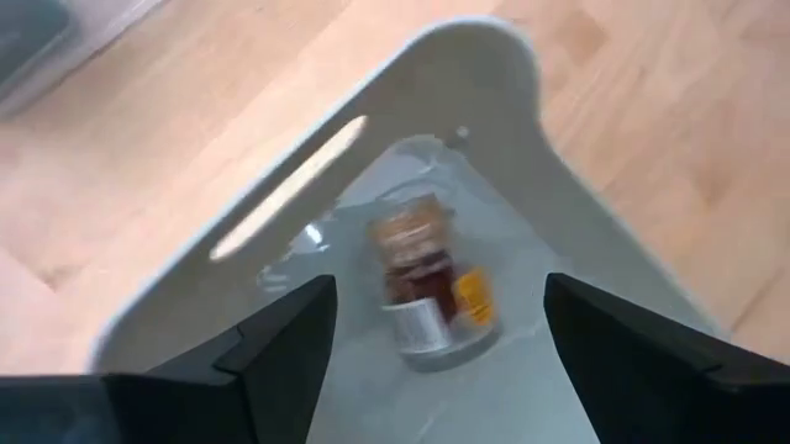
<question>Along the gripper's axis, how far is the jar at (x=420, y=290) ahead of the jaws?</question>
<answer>I'd say 36mm.</answer>
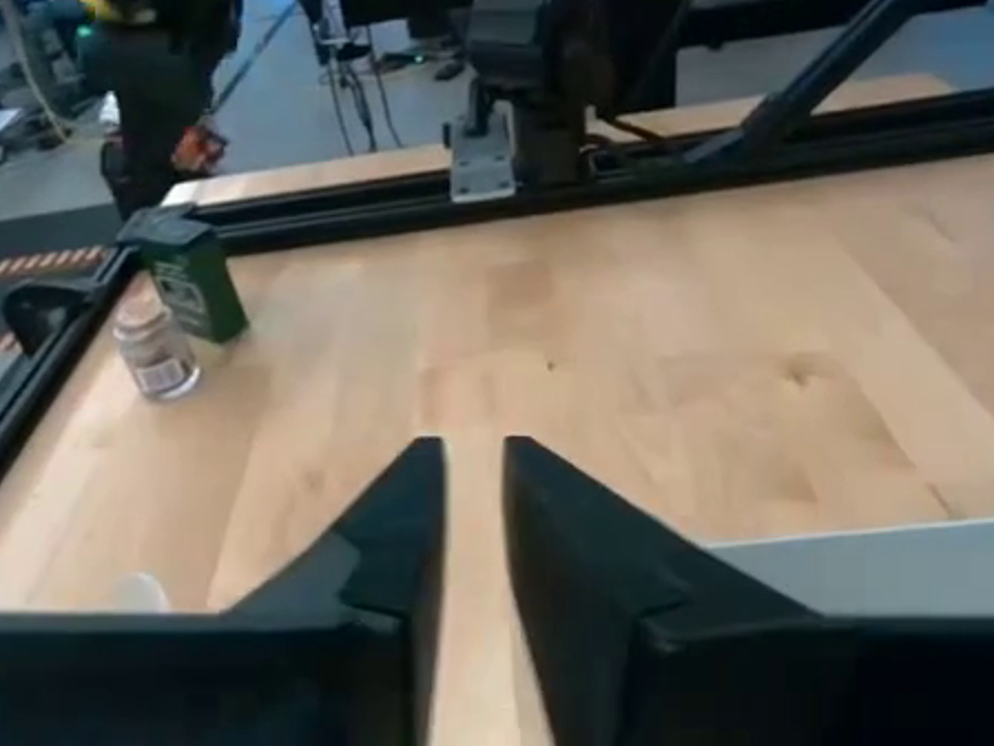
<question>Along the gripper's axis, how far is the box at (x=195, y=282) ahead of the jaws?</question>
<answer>I'd say 365mm.</answer>
